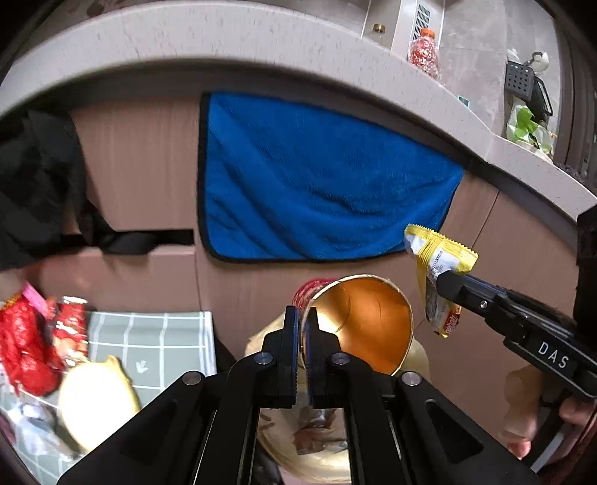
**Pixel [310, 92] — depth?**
167 mm.

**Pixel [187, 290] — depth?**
250 mm.

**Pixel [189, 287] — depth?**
250 mm.

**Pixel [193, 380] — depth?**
63 mm.

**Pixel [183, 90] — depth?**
132 mm.

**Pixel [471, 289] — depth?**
112 mm.

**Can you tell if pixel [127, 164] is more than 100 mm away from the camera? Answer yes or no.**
Yes.

